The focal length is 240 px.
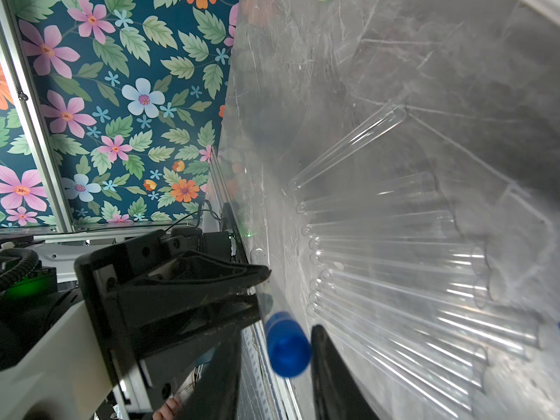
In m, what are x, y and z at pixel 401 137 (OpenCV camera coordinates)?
(0.084, -0.047, 0.168)

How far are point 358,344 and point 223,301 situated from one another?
0.413 feet

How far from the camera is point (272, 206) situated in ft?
1.12

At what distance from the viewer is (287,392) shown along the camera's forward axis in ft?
1.05

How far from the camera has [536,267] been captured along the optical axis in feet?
0.38

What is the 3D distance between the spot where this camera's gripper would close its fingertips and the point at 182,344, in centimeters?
7.8

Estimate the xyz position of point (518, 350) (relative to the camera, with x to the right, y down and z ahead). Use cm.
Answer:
(11.4, 6.3, 12.1)

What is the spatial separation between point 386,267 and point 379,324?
0.145ft

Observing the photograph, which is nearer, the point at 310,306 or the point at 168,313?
the point at 168,313

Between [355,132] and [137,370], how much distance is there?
223mm

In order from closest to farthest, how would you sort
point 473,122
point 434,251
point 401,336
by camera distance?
point 473,122, point 434,251, point 401,336

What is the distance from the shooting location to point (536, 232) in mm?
114

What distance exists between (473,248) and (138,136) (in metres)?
0.70

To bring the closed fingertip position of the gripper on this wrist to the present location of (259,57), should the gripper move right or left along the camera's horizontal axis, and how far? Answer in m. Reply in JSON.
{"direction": "left", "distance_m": 0.030}

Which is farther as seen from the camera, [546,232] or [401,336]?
[401,336]

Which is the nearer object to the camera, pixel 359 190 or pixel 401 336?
pixel 401 336

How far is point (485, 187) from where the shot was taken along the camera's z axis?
0.425 ft

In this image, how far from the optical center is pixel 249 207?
1.386ft

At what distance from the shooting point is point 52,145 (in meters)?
0.54

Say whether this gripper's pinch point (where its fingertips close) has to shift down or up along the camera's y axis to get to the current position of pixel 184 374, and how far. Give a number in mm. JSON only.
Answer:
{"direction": "down", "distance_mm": 50}

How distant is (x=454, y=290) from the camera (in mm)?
144

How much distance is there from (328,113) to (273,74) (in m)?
0.14

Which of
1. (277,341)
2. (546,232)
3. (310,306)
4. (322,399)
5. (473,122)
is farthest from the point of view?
(310,306)

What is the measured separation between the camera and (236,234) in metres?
0.49

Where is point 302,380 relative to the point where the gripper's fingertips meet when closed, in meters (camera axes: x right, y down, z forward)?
(0.030, 0.140, 0.190)

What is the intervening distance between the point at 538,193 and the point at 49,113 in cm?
77.6

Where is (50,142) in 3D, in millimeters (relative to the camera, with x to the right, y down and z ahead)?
(-546, -148, 527)
